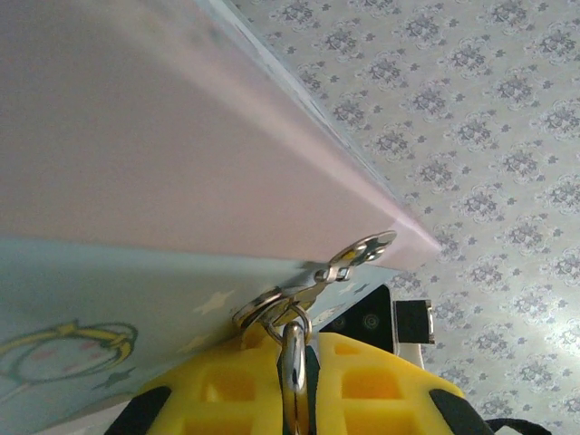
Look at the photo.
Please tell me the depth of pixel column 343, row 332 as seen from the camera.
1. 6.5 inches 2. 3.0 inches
1. 6.5 inches
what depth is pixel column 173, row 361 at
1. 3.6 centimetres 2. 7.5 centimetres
2. 7.5 centimetres
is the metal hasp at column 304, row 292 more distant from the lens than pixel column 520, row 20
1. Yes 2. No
2. No
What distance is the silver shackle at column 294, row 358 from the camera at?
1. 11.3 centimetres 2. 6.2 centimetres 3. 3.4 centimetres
2. 6.2 centimetres
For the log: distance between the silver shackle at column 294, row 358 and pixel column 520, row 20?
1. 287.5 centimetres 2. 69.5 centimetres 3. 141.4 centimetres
2. 69.5 centimetres
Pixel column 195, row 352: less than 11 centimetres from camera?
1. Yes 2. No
1. Yes
